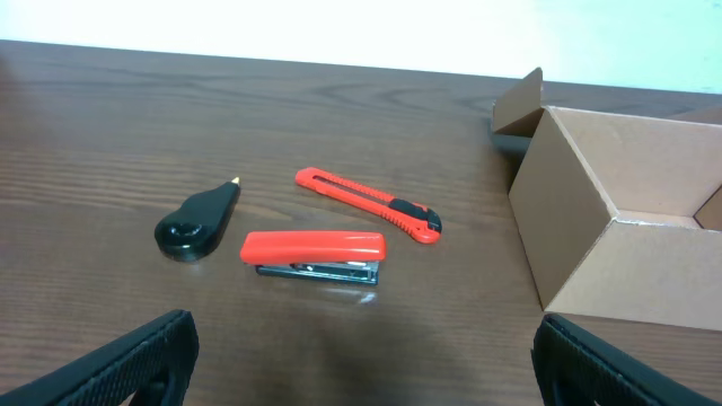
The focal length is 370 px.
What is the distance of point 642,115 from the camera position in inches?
20.87

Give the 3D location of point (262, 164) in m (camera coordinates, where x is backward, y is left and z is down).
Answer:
(-0.379, 0.106, -0.041)

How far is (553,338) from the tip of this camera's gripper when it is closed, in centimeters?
4.7

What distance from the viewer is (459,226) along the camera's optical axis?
1.094ft

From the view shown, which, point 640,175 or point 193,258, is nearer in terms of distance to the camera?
point 193,258

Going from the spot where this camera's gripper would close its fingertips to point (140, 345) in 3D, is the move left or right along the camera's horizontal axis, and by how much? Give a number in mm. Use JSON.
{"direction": "left", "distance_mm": 45}

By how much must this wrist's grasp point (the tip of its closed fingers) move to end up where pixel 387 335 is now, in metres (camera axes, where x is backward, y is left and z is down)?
(-0.154, -0.017, 0.056)

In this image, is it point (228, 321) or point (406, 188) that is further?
point (406, 188)

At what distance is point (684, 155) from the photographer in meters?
0.32

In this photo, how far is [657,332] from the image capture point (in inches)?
10.47

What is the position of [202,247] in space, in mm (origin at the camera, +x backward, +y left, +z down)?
(-281, 124, 33)

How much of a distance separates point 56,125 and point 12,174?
8.7 cm

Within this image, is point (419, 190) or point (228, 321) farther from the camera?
point (419, 190)

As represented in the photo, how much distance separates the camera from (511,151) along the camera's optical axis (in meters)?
0.43

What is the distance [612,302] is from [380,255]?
0.17m

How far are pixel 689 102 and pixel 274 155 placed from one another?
25.60 inches

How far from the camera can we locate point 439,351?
24.3 cm

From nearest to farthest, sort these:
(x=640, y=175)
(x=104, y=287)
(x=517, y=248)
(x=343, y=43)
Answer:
1. (x=104, y=287)
2. (x=517, y=248)
3. (x=640, y=175)
4. (x=343, y=43)

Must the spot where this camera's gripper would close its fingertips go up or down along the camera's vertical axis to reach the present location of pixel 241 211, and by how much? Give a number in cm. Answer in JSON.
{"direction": "up", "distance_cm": 2.7}

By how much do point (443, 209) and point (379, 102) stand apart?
213mm

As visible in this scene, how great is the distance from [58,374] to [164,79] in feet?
1.76

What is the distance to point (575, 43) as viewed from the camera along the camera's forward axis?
0.56 m

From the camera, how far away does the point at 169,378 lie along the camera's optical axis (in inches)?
3.36

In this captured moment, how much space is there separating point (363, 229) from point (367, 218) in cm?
1.5

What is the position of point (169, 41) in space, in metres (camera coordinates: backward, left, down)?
(-0.568, 0.304, -0.255)

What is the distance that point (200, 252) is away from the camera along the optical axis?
28.1 cm

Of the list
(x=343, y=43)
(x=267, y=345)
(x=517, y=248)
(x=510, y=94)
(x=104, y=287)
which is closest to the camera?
(x=267, y=345)
